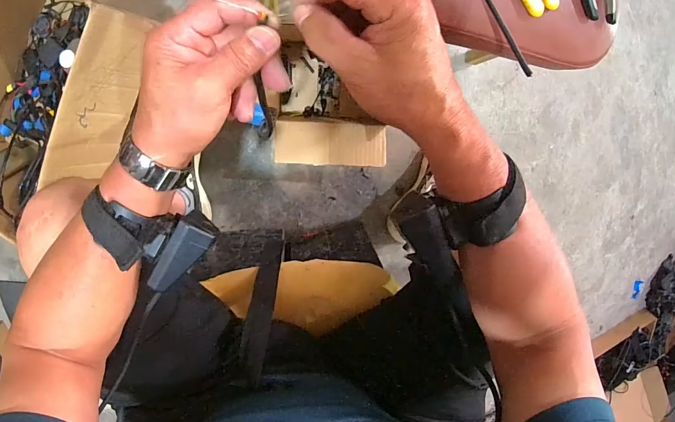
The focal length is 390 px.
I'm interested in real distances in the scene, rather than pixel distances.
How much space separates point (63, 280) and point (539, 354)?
1.229 feet

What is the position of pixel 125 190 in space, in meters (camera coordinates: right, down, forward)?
(-0.144, -0.012, 0.242)

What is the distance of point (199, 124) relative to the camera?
0.229 meters

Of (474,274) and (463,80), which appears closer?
(474,274)

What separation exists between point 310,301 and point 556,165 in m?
0.678

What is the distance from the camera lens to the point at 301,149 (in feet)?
2.120

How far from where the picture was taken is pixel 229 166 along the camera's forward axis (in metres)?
0.755

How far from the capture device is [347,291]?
0.535m

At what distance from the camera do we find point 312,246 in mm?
767

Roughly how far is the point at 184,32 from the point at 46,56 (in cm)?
61.2

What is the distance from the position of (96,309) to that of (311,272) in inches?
12.97

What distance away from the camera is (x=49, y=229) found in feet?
0.922

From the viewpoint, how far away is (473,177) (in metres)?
0.258

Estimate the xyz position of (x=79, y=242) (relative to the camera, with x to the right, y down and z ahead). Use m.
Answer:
(-0.187, 0.027, 0.244)

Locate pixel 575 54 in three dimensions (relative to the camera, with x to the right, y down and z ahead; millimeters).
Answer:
(242, -140, 312)

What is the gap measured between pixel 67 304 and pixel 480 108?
788mm

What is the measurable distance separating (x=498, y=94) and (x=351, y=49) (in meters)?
0.663

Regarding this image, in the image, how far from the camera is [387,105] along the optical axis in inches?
9.31

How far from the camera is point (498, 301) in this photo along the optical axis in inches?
11.39
